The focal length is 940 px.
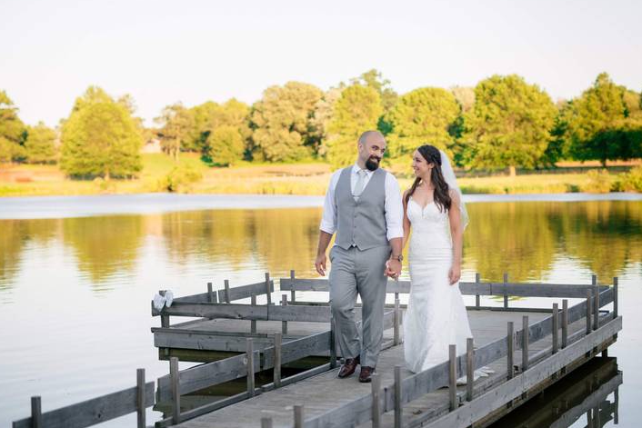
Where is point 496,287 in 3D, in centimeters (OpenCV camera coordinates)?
(280, 118, 1498)

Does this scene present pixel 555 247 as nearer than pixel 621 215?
Yes

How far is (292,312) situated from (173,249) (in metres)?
22.8

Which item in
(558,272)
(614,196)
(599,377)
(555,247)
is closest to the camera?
(599,377)

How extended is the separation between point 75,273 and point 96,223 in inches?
1064

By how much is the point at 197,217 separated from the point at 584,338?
46.4 meters

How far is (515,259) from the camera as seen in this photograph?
96.9 ft

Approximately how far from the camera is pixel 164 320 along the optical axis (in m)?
14.7

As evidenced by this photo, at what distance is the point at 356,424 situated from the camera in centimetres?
735

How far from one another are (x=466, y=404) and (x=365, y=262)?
1.75 meters

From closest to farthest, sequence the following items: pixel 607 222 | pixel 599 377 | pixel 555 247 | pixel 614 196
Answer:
pixel 599 377 → pixel 555 247 → pixel 607 222 → pixel 614 196

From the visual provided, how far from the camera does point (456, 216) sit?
9.78 meters

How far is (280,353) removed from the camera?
9951mm

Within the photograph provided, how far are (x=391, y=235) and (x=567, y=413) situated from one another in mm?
4519

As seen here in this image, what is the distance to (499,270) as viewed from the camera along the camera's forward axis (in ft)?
87.0

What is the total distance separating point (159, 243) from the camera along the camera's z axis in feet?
126

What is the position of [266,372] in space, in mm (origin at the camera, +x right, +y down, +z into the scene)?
(-830, 2427, 14304)

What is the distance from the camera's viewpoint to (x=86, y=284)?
2540cm

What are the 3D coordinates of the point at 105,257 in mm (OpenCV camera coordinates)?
(-7638, 1550, 33145)

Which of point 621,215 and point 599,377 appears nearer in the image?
point 599,377

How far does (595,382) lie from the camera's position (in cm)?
1357

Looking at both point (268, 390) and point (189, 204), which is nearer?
point (268, 390)

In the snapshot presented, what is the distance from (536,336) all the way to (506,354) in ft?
2.69
